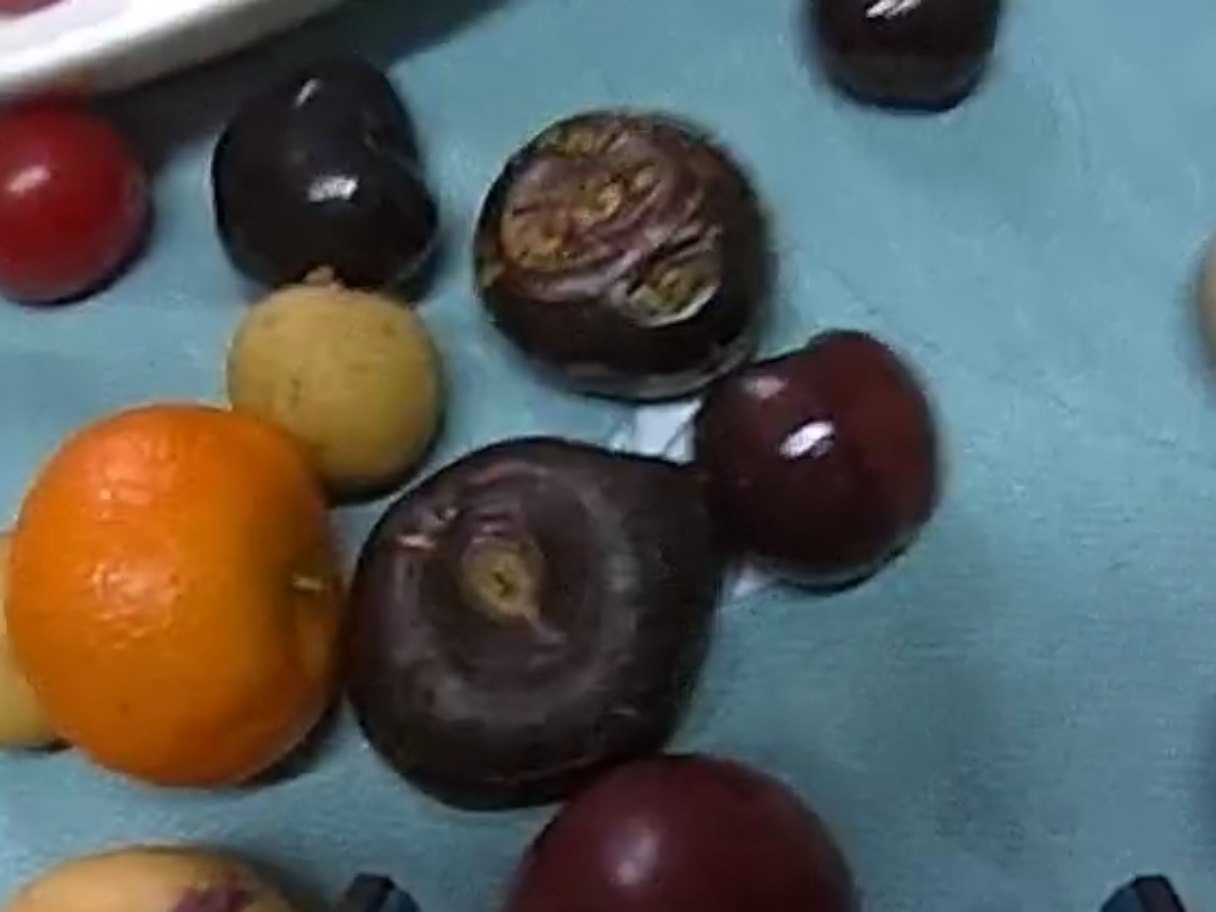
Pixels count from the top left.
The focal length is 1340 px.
Question: If only the left half of the picture were kept, would the yellow-green fruit seen at (337, 365) be cropped out?
Answer: no

Question: If the items were listed from top to bottom as they appear in the image, would the yellow-green fruit seen at (337, 365) come after the orange fruit seen at (168, 552)?
Answer: no

Question: With the origin at the yellow-green fruit seen at (337, 365) and x increasing to the right in the image, is the dark purple fruit seen at (808, 444)'s x coordinate positive or negative?
Answer: positive

Question: Seen from behind a backlit sign showing this photo, does the orange fruit seen at (168, 552) appear to the right or left of the dark purple fruit seen at (808, 444)?
Answer: right

